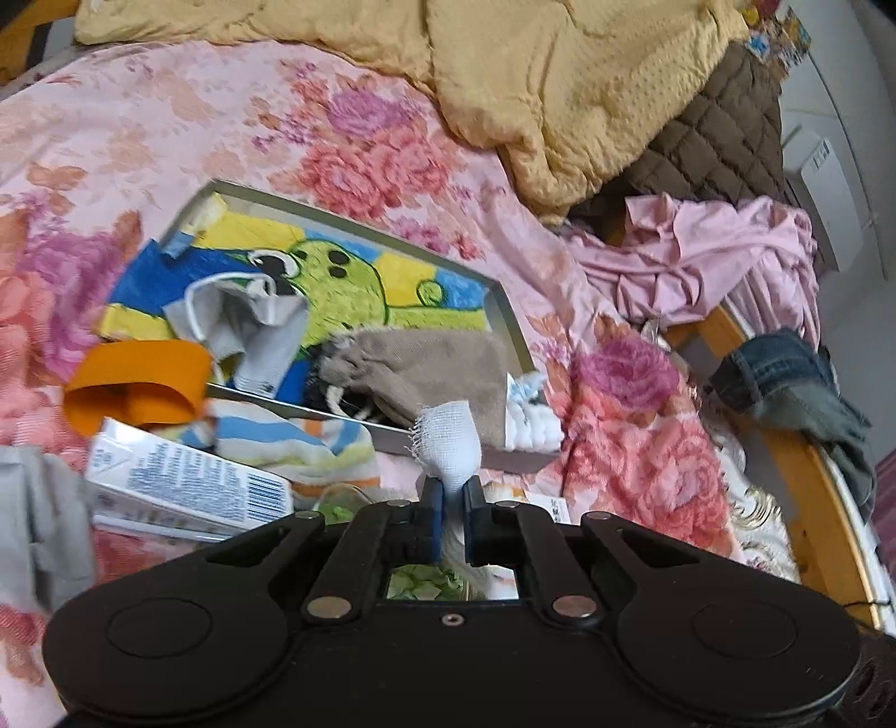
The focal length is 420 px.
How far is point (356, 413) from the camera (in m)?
0.288
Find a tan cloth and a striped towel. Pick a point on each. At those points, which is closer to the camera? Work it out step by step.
Tan cloth: pixel (412, 370), depth ≈ 29.3 cm
Striped towel: pixel (315, 453), depth ≈ 22.6 cm
Compare the depths: 22.6 < 29.3
Closer: striped towel
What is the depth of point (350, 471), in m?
0.237
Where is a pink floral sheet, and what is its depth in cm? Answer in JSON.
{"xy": [384, 155], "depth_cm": 54.5}
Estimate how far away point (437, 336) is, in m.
0.315
